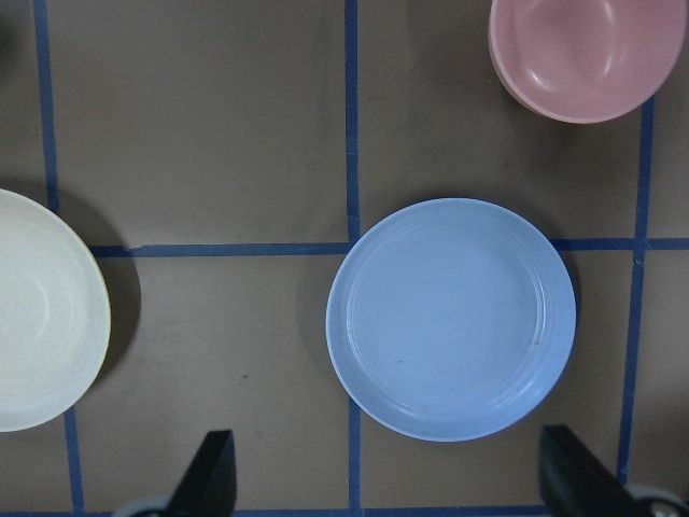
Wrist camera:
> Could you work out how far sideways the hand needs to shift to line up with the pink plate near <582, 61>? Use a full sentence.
Relative to the jaws, the side-to-side position of the pink plate near <582, 61> is 173 millimeters to the right.
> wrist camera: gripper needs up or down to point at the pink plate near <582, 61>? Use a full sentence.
In the camera picture, the jaws need to travel toward the pink plate near <582, 61> by going up.
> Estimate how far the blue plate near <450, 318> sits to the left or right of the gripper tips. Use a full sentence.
The left-right offset of the blue plate near <450, 318> with respect to the end effector is 74 millimeters to the right.
